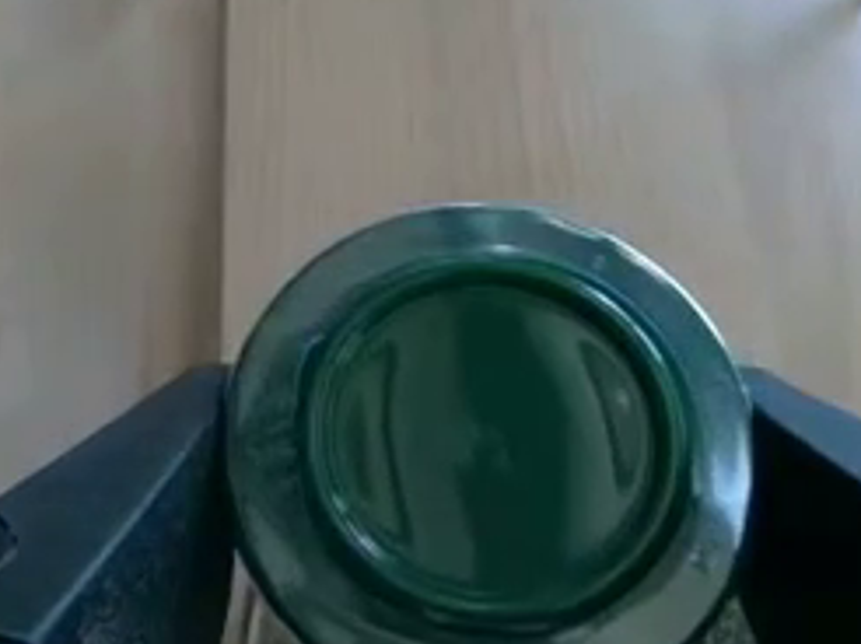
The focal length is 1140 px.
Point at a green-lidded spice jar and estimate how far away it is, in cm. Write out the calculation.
Position in the image: (488, 400)
Edges: (230, 470), (748, 489)
Size in the image = √((748 - 230)² + (489 - 470)²) = 518 px
Real size ≈ 4.0 cm
Distance = focal length × real size / size in the image = 1140 × 4.0 / 518 = 8.8 cm
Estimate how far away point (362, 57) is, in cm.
25.0
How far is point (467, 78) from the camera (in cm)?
25.7
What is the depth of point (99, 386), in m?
0.24
